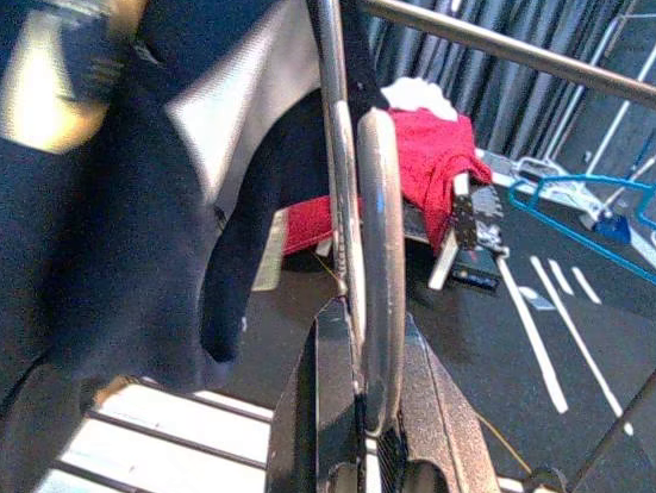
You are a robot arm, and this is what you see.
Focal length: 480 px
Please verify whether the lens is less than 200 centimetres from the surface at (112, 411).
yes
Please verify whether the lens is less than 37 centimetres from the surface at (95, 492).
no
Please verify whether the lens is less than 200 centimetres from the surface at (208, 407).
yes
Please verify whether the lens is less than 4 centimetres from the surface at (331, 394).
no
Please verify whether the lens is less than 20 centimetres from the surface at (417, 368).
yes
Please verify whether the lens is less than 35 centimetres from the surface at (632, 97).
no
